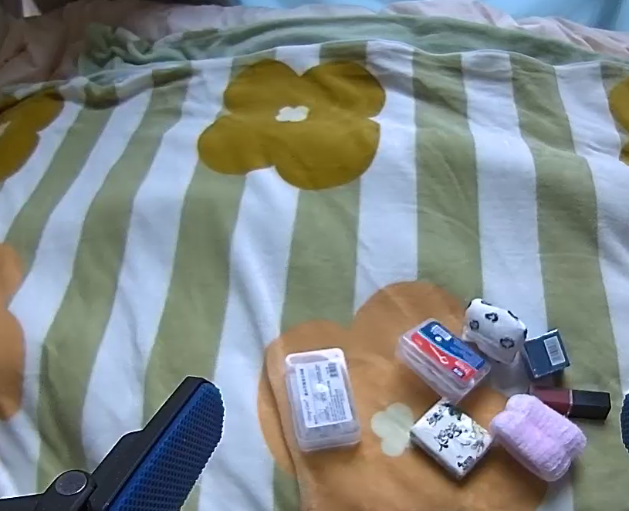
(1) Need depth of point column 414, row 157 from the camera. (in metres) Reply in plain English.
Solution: Point column 414, row 157 sits 0.547 m from the camera.
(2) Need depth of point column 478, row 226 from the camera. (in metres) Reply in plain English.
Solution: Point column 478, row 226 sits 0.503 m from the camera.
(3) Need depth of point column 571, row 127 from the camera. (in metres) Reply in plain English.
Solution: Point column 571, row 127 sits 0.564 m from the camera.
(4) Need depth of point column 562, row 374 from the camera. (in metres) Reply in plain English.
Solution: Point column 562, row 374 sits 0.410 m from the camera.
